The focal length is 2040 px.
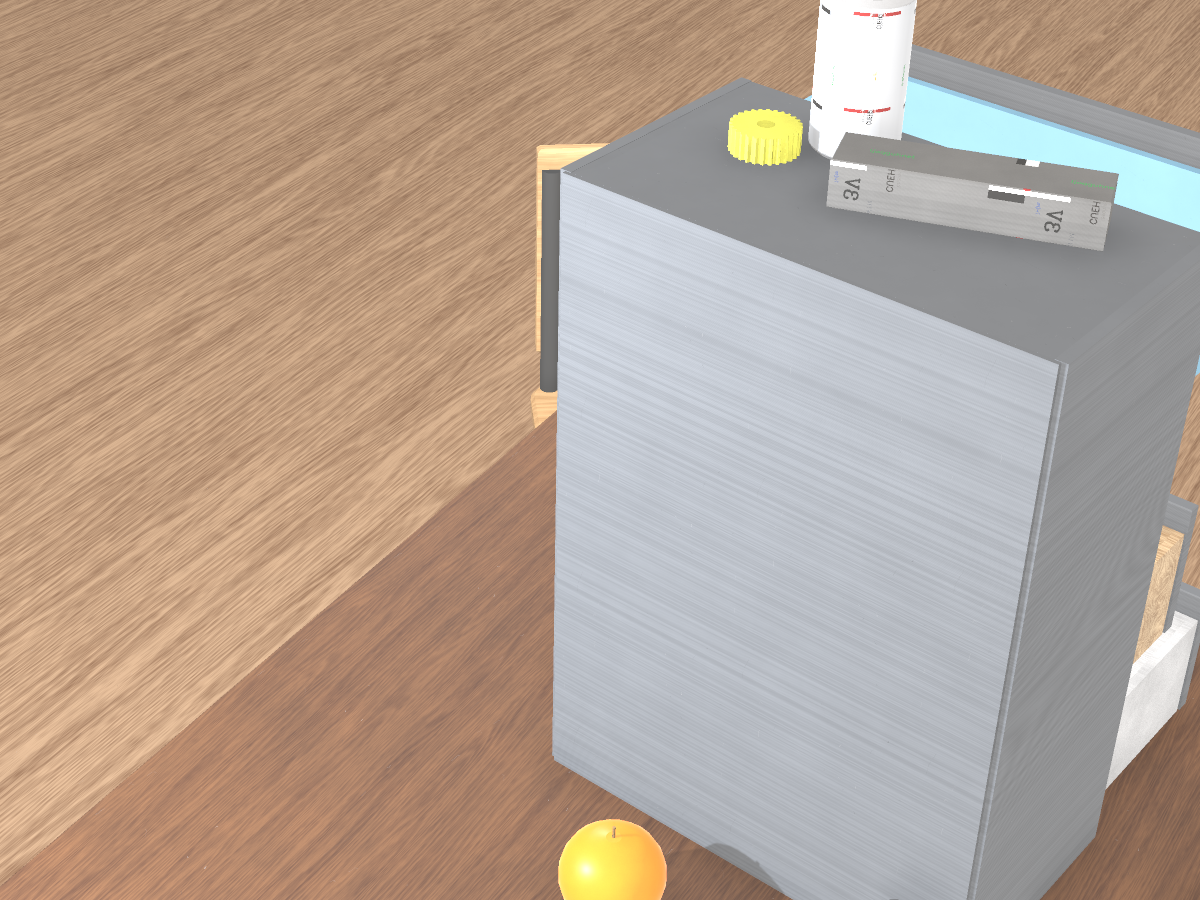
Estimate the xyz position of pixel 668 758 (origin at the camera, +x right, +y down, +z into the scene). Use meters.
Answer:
(0.055, 0.246, 1.627)

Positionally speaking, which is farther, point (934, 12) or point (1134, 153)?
point (934, 12)

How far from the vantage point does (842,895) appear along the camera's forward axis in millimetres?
1560

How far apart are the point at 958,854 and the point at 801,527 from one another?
265 mm

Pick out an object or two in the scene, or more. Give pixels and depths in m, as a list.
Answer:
- gear [765,137]: 1.434 m

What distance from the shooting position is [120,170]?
15.309 feet

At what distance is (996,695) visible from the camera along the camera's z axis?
1.370m

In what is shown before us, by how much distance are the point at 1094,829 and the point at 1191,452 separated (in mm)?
2265

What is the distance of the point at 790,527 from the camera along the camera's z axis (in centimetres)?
142.8

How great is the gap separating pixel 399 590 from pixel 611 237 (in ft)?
1.981

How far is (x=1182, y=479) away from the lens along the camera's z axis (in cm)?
371.5

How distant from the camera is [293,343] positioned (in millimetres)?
4043

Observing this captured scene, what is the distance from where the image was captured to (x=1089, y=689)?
150.2 cm

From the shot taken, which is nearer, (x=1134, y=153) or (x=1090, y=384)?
(x=1090, y=384)

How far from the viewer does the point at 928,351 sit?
4.209 feet

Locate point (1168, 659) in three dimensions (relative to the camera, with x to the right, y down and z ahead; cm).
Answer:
(47.5, 17.5, 170.3)

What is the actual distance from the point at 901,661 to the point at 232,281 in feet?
9.961

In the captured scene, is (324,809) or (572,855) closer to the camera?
(572,855)
